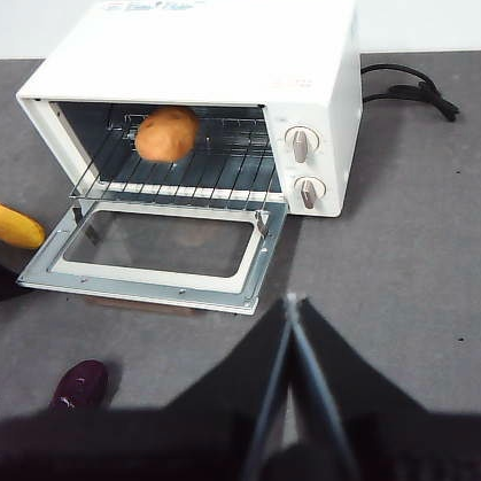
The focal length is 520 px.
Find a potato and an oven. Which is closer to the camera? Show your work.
Potato: pixel (167, 134), depth: about 60.3 cm
Oven: pixel (208, 91), depth: about 53.0 cm
Comparison: 53.0 < 60.3
Closer: oven
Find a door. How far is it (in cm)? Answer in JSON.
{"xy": [155, 254], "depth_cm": 66.5}
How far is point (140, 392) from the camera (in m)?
0.547
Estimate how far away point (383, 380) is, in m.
0.091
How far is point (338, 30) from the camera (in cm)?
57.9
